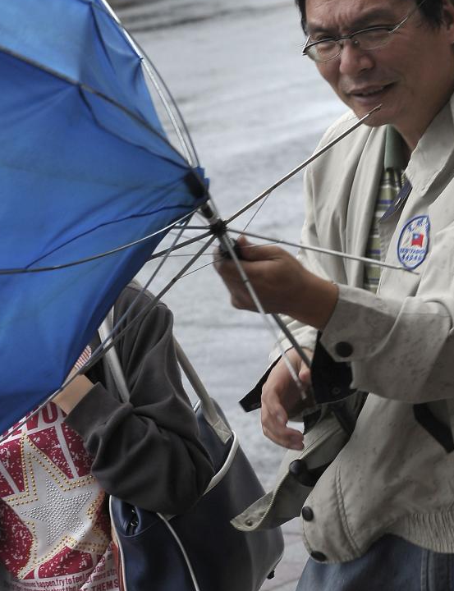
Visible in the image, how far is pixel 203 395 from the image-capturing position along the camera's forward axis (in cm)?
543

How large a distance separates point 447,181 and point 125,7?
92.1 ft

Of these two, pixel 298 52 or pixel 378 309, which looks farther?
pixel 298 52

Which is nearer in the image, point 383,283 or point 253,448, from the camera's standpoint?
point 383,283

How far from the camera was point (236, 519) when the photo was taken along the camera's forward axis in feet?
17.5

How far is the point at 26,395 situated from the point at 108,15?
651mm

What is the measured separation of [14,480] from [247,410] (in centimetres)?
48

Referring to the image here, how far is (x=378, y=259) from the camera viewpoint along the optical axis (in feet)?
17.5

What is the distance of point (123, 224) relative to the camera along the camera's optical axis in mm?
4111

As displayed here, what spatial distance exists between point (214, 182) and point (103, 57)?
1520 cm

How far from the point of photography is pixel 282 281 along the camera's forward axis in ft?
13.8

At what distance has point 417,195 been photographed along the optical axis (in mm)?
5029

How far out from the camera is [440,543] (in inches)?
201

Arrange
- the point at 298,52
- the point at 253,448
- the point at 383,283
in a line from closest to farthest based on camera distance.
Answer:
the point at 383,283
the point at 253,448
the point at 298,52

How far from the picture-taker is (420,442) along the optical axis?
5.07m

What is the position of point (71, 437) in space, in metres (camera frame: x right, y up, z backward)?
(-0.27, -0.24, -5.41)

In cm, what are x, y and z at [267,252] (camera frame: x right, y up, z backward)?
(5, 6, -420)

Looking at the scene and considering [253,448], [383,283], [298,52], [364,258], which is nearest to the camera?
[364,258]

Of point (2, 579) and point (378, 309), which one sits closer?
point (378, 309)

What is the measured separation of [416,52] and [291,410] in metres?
0.73

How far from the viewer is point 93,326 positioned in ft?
14.0

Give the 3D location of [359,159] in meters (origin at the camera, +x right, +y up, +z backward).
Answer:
(0.23, 0.24, -5.55)

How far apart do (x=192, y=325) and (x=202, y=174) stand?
38.9ft
